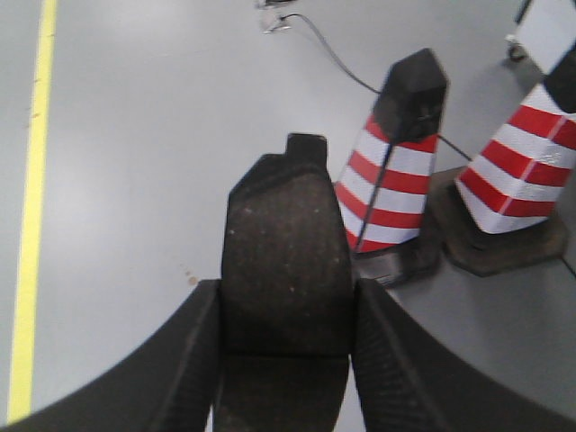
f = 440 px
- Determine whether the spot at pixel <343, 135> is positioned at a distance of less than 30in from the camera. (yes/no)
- no
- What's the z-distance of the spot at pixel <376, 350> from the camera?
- 9.7cm
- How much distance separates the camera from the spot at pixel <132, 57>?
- 183.4cm
